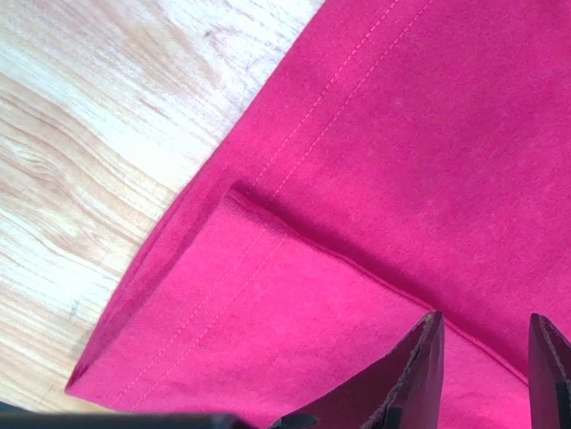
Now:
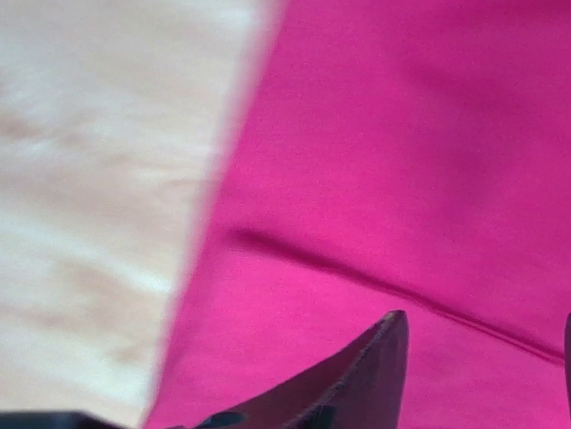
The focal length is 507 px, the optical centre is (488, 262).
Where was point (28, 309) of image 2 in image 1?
out of view
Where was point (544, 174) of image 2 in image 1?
out of view
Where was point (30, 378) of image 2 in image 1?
out of view
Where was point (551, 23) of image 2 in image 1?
out of view
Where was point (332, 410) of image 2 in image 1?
on the gripper
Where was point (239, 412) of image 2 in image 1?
on the gripper
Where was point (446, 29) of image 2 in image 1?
out of view
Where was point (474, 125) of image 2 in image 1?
out of view
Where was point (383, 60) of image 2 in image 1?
out of view
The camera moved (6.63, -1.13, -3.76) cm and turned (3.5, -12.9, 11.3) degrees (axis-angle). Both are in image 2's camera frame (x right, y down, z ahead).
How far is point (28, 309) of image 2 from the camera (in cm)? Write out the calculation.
In image 1: out of view, so can't triangulate
Depth ≈ 21.7 cm
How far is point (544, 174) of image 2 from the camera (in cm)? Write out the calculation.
In image 1: out of view, so can't triangulate
Depth ≈ 20.8 cm
